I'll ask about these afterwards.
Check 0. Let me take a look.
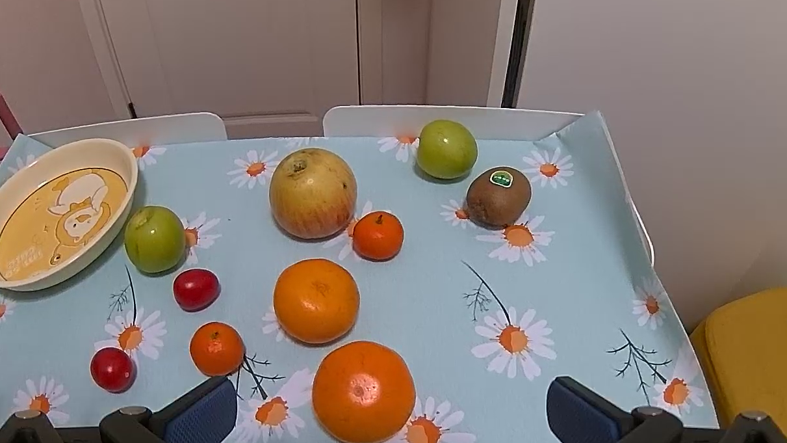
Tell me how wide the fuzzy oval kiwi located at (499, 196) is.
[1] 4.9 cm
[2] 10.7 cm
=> [1]
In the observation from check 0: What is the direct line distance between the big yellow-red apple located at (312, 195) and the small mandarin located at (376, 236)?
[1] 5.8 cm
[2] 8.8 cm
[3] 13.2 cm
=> [1]
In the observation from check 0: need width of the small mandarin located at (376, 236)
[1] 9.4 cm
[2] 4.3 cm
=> [2]
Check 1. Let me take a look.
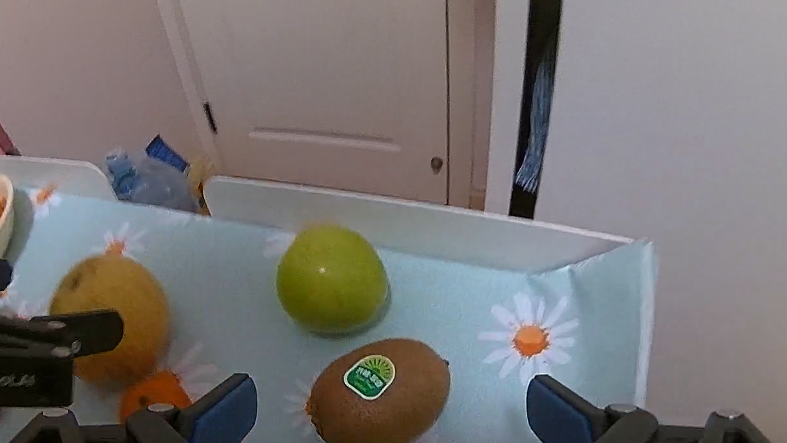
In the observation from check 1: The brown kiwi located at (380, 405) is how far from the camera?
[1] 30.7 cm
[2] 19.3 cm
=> [2]
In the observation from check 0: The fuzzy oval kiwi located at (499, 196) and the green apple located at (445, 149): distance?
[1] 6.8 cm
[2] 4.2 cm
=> [1]
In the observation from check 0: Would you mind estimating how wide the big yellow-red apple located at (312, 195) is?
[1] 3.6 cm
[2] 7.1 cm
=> [2]
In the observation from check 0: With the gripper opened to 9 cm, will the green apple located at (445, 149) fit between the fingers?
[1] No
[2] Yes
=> [2]
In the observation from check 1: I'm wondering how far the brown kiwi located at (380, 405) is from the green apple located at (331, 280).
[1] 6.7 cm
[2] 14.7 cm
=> [1]
